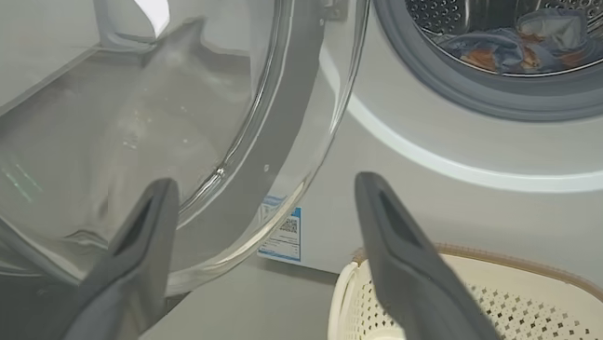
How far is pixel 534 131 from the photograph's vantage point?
1.644 feet

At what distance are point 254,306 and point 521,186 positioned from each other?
13.58 inches

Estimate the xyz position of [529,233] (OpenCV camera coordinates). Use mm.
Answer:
(267, 74, 569)

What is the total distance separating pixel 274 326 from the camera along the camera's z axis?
0.562 metres

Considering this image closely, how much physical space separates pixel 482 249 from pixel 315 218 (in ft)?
0.652

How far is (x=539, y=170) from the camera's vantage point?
1.712 ft

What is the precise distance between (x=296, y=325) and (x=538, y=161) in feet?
1.090

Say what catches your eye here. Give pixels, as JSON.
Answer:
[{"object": "clothes", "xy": [521, 43]}]

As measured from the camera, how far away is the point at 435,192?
1.844 feet

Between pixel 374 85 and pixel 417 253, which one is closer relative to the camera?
pixel 417 253

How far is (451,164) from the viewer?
0.534 m

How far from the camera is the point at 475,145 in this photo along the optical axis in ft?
1.696

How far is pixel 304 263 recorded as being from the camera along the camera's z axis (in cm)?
62.6

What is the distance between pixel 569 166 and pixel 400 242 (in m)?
0.507

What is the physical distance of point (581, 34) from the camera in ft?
1.920

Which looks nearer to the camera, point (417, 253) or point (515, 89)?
point (417, 253)

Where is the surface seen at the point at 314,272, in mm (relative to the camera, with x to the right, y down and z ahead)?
(15, 137, 631)
